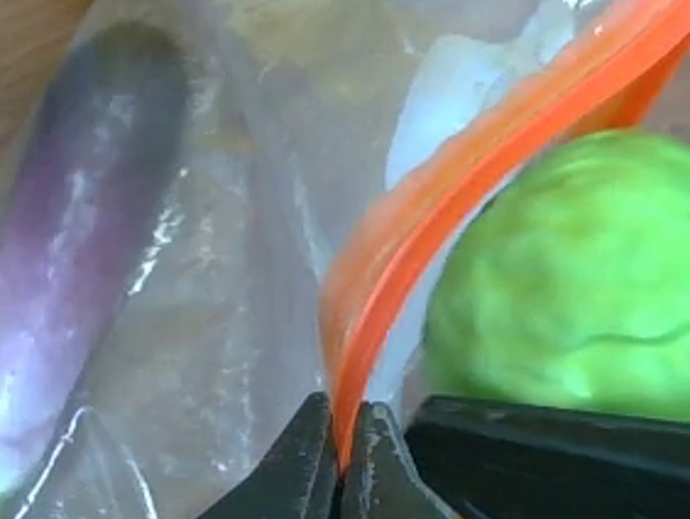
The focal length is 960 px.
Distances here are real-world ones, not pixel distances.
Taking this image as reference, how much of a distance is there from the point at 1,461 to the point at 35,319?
0.139ft

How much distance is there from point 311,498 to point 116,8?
256 millimetres

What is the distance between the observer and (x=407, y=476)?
0.108m

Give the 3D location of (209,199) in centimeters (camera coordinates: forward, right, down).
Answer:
(32.0, -4.5, -2.0)

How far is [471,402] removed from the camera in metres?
0.140

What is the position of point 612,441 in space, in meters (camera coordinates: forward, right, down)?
(0.123, 0.035, 0.024)

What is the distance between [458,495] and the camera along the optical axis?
14.2 cm

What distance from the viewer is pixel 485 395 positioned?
0.466 feet

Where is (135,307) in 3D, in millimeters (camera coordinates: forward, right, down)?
(312, -67, 15)

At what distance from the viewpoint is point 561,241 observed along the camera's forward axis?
0.141 meters

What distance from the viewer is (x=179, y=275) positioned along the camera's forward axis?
317 millimetres

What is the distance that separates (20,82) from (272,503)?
0.901 feet

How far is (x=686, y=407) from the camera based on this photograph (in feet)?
0.428

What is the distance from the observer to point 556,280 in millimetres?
139

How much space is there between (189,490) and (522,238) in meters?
0.191

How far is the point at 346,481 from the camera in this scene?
4.31 inches
